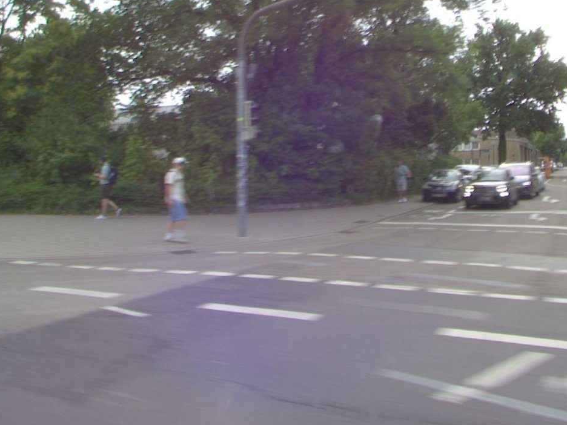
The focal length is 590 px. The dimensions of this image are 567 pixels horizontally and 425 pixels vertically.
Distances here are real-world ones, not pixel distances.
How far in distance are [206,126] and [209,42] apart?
2.94 meters

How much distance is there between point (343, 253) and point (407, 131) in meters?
25.9

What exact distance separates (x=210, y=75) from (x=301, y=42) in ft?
14.2

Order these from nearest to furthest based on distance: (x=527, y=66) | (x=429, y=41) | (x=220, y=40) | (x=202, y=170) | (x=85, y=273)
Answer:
(x=85, y=273) < (x=220, y=40) < (x=202, y=170) < (x=429, y=41) < (x=527, y=66)

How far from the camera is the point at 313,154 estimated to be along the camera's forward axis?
74.0ft

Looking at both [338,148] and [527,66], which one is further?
[527,66]

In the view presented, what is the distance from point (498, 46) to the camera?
232 ft

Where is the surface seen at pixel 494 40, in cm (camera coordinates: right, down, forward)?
(2576, -2015, 7105)

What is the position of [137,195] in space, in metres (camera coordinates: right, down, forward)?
(-4.68, -0.55, 19.17)

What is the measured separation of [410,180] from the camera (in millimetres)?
26365

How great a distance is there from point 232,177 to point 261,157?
1.36 m

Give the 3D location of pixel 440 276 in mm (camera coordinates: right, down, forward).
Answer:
(2262, 879, 8645)

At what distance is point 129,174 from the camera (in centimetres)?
1954

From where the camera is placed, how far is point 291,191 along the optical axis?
21.6 meters

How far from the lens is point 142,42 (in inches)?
927

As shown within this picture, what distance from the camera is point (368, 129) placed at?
23.1 m

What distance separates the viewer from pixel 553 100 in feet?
214

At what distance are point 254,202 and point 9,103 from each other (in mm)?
9244

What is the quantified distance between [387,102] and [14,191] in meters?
18.2

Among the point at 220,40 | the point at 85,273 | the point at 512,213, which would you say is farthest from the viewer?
the point at 512,213

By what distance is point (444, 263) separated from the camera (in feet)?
32.7

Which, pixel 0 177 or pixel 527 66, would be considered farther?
pixel 527 66

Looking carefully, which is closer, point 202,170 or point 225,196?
point 225,196
